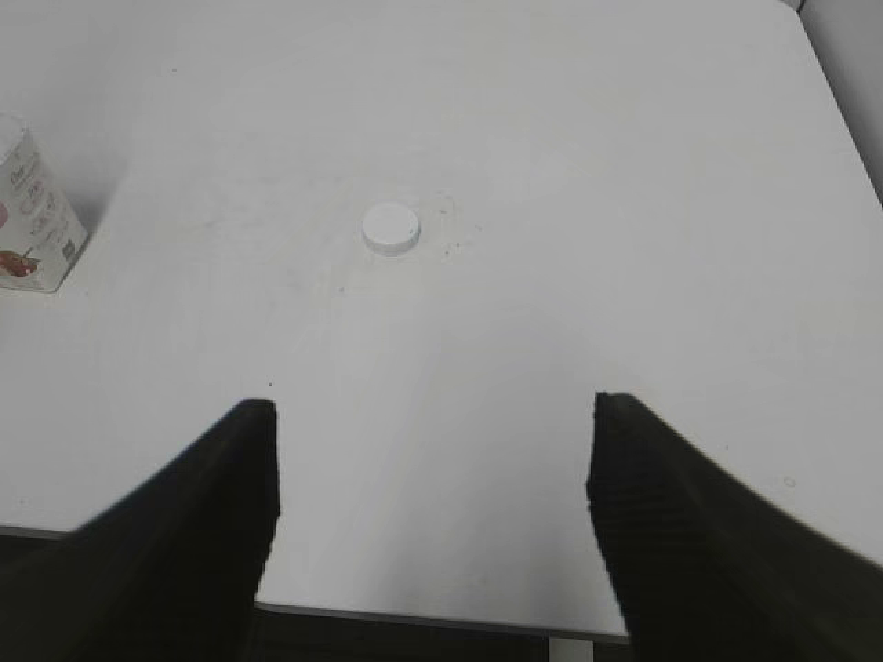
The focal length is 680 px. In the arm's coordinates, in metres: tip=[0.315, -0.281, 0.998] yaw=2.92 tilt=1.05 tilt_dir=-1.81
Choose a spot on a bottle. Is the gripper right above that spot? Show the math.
Bottle: pixel (31, 215)
Going straight down, the gripper lands at: (414, 659)
Offset right in the picture ~ -0.220 m
Offset up in the picture ~ 0.223 m
Picture right, in the arm's axes = (cos(yaw), sin(yaw)) = (cos(2.92), sin(2.92)) = (-0.976, 0.220)
Picture up, in the arm's axes = (-sin(yaw), cos(yaw)) = (-0.220, -0.976)
Move = offset right * picture right + offset up * picture up = -0.220 * (-0.976, 0.220) + 0.223 * (-0.220, -0.976) = (0.166, -0.266) m
New position = tip + move = (0.315, -0.281) + (0.166, -0.266) = (0.481, -0.547) m
Distance to move = sqrt(0.166**2 + (-0.266)**2) = 0.314 m
Lined up (within 0.02 m)? 0.314 >= 0.02, so no
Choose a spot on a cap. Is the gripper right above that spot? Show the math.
Cap: pixel (391, 226)
Going straight down, the gripper lands at: (414, 659)
Offset right in the picture ~ -0.018 m
Offset up in the picture ~ 0.261 m
Picture right, in the arm's axes = (cos(yaw), sin(yaw)) = (cos(2.92), sin(2.92)) = (-0.976, 0.220)
Picture up, in the arm's axes = (-sin(yaw), cos(yaw)) = (-0.220, -0.976)
Move = offset right * picture right + offset up * picture up = -0.018 * (-0.976, 0.220) + 0.261 * (-0.220, -0.976) = (-0.040, -0.259) m
New position = tip + move = (0.315, -0.281) + (-0.040, -0.259) = (0.275, -0.540) m
Distance to move = sqrt((-0.040)**2 + (-0.259)**2) = 0.262 m
Lined up (within 0.02 m)? 0.262 >= 0.02, so no
